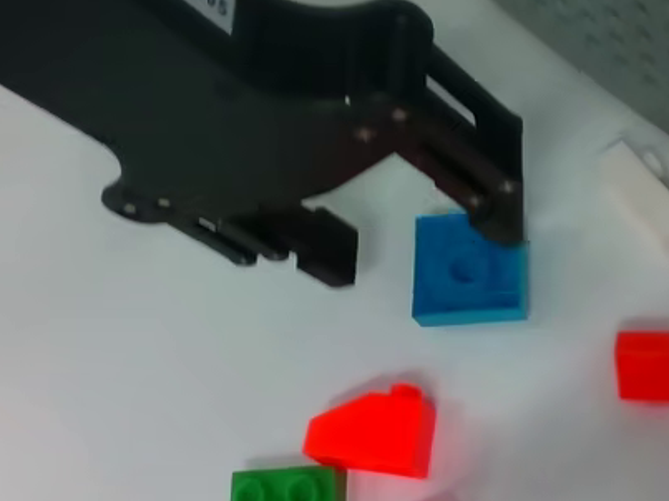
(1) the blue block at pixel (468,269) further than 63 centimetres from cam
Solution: No
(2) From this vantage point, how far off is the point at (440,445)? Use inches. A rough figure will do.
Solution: Roughly 11 inches
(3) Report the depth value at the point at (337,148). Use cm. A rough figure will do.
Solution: Roughly 22 centimetres
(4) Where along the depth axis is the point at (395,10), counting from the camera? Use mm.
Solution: Roughly 222 millimetres
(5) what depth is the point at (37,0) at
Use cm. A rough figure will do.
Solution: Roughly 18 centimetres
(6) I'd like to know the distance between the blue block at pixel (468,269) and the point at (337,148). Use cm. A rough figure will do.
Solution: Roughly 8 centimetres
